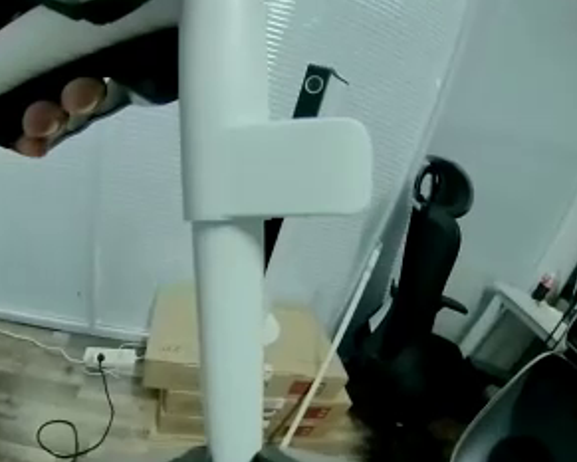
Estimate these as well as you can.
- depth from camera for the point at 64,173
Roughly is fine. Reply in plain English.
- Maybe 952 mm.
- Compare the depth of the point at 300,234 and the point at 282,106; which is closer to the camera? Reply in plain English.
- The point at 282,106.
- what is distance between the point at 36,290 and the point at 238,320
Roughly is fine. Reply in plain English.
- That's roughly 1481 mm.
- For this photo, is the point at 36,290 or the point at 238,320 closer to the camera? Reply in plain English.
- Closer: the point at 238,320
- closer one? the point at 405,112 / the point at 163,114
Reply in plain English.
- The point at 163,114 is closer.
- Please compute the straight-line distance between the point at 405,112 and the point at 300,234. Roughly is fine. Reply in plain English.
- Estimated: 639 mm.
